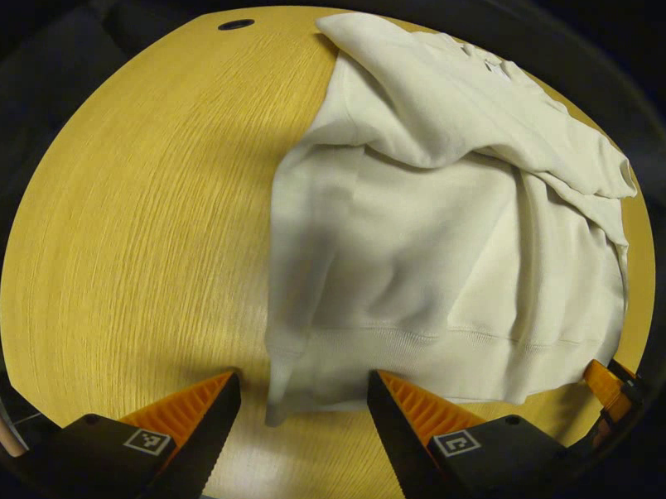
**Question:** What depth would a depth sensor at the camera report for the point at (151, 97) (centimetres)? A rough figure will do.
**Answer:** 15

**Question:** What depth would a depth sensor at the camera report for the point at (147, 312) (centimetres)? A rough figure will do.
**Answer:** 14

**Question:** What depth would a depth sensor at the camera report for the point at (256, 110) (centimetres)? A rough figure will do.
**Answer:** 16

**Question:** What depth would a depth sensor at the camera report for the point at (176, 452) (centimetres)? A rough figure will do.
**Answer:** 5

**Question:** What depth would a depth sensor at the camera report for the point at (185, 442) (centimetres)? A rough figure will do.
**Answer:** 6

